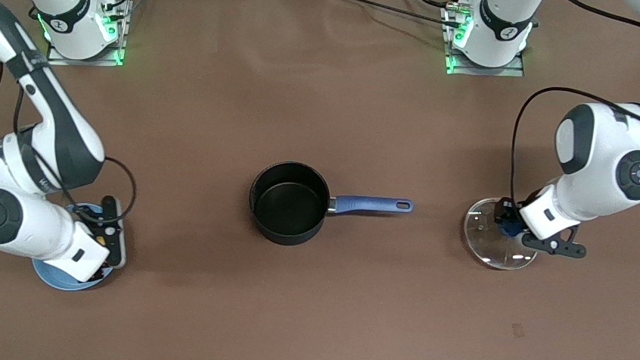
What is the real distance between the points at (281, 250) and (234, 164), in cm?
23.9
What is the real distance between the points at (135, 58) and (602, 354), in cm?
127.7
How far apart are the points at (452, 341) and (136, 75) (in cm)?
98.0
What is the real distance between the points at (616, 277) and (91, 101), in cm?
128.2
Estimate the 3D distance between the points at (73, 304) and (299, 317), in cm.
48.7
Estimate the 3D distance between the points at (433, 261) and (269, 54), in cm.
65.4
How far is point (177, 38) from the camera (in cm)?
128.0
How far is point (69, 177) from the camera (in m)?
0.694
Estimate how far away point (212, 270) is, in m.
1.084
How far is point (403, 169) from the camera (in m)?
1.164
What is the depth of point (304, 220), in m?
1.122
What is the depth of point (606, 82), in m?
1.239
